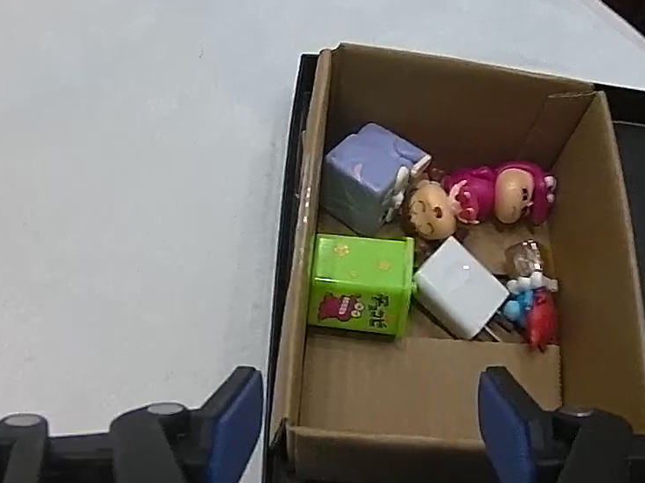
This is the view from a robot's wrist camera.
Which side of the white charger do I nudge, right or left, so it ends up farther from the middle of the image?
Left.
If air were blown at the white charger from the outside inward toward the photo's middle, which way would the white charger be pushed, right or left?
Left.
